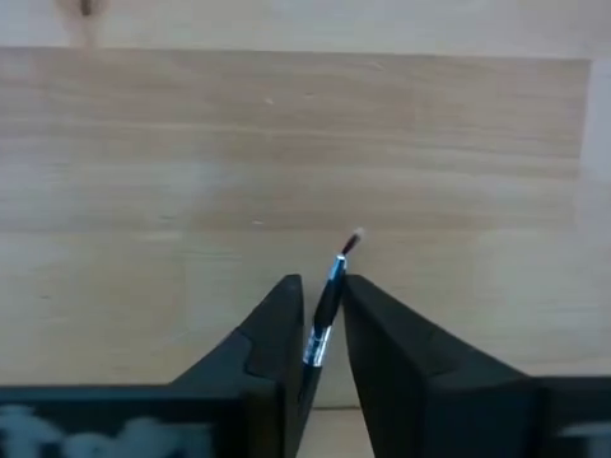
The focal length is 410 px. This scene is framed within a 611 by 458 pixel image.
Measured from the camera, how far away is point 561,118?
103 millimetres

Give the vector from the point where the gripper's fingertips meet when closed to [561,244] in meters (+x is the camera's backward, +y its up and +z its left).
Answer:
(0.000, 0.013, -0.061)

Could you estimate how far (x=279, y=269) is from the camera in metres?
0.10

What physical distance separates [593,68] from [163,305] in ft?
0.39

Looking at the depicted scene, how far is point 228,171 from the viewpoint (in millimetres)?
98

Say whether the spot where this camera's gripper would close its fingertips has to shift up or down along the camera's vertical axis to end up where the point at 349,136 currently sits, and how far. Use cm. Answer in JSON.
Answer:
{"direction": "up", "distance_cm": 3.9}

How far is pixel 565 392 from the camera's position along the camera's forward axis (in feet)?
0.12

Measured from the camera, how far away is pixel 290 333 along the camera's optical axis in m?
0.07

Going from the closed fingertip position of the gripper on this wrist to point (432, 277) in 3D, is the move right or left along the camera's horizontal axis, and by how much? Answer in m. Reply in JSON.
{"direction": "right", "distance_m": 0.026}

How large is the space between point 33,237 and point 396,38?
97 mm

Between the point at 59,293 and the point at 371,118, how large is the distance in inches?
3.43

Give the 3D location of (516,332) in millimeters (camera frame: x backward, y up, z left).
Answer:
(-114, -28, -57)

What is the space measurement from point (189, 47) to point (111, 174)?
0.112 feet

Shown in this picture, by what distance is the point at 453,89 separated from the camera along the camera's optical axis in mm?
99

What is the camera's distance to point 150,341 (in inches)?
4.14

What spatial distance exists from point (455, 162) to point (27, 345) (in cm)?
11.7

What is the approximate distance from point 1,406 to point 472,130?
102 mm

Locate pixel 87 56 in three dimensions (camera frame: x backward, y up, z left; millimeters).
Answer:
(-89, 38, 49)

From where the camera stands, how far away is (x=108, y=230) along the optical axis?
0.10 meters

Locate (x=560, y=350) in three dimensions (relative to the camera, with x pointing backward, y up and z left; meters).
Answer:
(-0.117, -0.034, -0.071)

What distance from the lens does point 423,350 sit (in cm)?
6.8

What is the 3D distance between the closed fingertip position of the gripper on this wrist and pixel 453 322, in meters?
0.03
